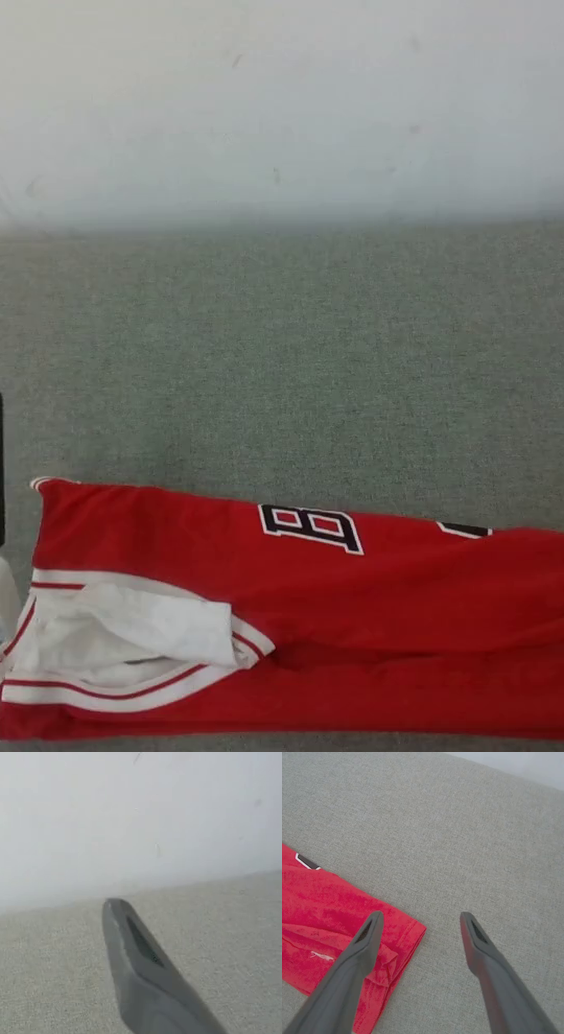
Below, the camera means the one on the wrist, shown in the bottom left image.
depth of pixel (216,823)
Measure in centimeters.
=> 55.3 centimeters
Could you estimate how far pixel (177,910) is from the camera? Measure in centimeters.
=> 39.3 centimeters
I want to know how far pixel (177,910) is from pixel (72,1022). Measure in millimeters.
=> 146 millimeters
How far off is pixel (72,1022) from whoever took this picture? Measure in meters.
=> 0.297 meters
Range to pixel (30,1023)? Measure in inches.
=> 11.7 inches
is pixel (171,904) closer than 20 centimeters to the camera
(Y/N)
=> N
